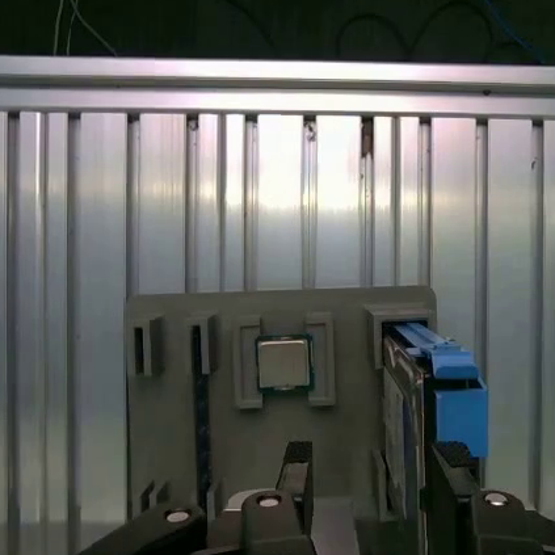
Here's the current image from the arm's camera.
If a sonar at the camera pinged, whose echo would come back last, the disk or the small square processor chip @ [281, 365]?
the small square processor chip

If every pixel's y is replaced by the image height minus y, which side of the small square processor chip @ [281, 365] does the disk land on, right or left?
right

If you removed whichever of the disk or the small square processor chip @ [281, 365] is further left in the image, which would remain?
the disk

